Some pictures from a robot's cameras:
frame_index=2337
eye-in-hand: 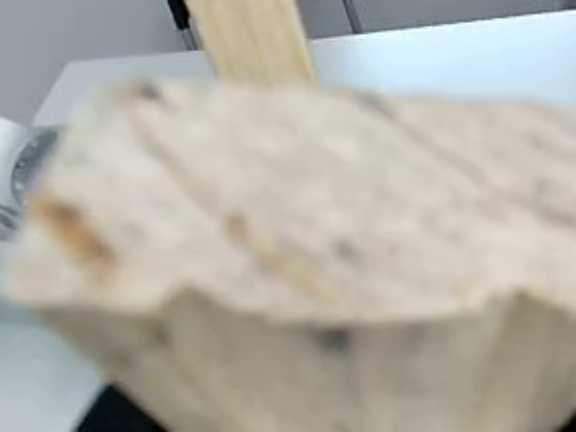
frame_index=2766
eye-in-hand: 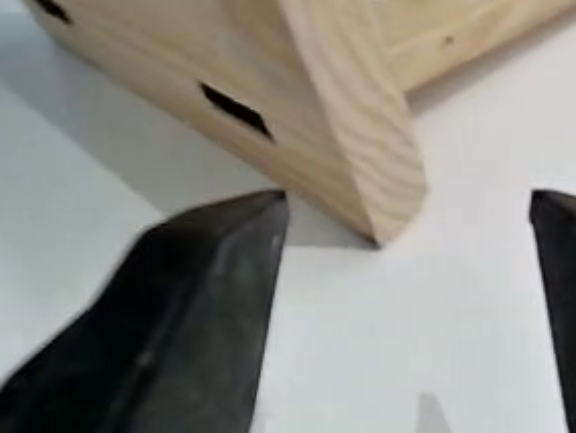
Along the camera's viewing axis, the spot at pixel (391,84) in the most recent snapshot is 15.8 centimeters out.
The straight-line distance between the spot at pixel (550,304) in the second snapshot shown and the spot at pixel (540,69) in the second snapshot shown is 17.2 centimeters.
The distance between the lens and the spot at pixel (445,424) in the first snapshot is 6.2 centimeters.
